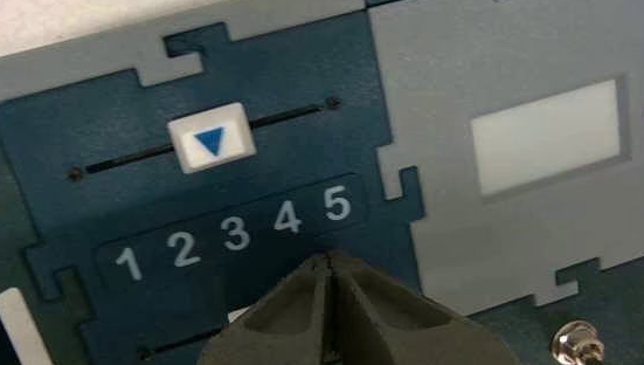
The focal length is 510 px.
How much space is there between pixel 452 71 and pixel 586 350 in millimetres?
103

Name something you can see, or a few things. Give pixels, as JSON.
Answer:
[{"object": "bottom slider", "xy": [237, 312]}]

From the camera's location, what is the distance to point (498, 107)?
15.0 cm

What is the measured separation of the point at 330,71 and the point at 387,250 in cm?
5.5

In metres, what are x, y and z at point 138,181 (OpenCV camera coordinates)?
(-0.048, 0.000, 0.130)

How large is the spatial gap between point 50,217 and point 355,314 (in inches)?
3.25

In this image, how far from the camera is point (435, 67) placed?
14.3 cm

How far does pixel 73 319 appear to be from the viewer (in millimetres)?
134

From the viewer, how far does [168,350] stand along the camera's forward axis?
0.469 ft

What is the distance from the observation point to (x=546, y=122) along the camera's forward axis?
15.5cm

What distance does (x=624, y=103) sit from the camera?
0.523ft

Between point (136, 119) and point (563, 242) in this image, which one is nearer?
point (136, 119)

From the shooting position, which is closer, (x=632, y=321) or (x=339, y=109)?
(x=339, y=109)

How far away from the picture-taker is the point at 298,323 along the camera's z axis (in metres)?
0.094

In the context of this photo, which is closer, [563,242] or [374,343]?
[374,343]

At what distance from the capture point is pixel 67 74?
0.121m

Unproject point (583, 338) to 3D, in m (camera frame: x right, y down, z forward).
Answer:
(0.087, 0.052, 0.173)

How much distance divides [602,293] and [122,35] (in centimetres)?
16.9
